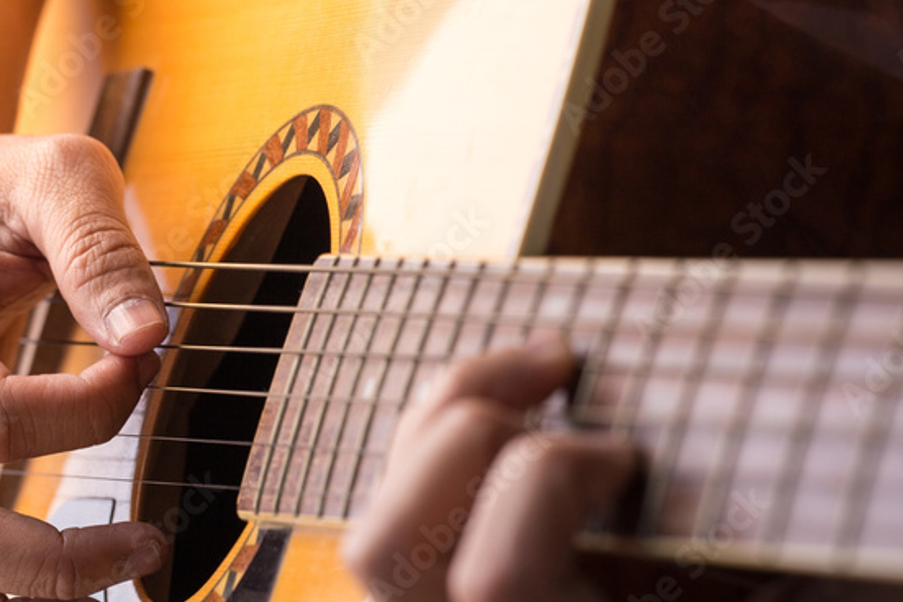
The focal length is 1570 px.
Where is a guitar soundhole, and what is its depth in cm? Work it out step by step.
Position in the image: (228, 387)
Endpoints: (156, 601), (290, 181)
Apparent size = sqrt((290 - 156)^2 + (601 - 181)^2) = 441 px
Actual size ≈ 10.4 cm
Depth = focal length * actual size / apparent size = 1570 * 10.4 / 441 = 37.0 cm
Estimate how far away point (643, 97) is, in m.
0.294
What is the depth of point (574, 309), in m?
0.258
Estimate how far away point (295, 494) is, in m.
0.291
